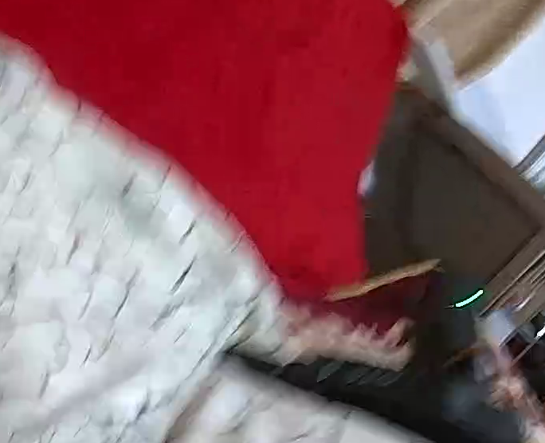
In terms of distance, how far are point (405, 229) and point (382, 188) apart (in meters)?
0.107

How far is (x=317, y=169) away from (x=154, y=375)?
522 mm

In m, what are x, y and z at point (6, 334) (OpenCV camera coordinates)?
(-0.103, 0.039, 0.167)

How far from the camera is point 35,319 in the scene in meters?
0.178

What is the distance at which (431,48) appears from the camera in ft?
2.836

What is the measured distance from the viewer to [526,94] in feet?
6.662

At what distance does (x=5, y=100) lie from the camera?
24.8 cm

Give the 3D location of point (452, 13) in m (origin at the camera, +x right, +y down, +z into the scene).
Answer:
(0.539, -0.665, 1.333)

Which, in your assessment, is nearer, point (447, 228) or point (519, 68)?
point (447, 228)

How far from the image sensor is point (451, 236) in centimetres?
106.0

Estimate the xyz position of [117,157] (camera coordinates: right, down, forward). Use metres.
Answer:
(-0.086, -0.039, 0.270)

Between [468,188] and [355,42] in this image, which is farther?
[468,188]

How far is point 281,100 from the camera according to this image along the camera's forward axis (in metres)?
0.622

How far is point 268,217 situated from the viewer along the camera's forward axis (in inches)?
24.65

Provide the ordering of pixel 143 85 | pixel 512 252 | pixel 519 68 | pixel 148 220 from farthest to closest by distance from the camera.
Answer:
pixel 519 68
pixel 512 252
pixel 143 85
pixel 148 220

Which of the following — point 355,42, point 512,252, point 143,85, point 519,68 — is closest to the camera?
point 143,85

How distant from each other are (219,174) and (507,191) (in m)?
0.737

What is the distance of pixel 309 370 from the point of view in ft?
0.786

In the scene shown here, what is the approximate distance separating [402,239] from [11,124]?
3.033 ft

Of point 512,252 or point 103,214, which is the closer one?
point 103,214

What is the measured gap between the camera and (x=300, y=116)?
648 mm

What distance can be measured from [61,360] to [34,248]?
5.8 centimetres

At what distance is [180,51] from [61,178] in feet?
1.067
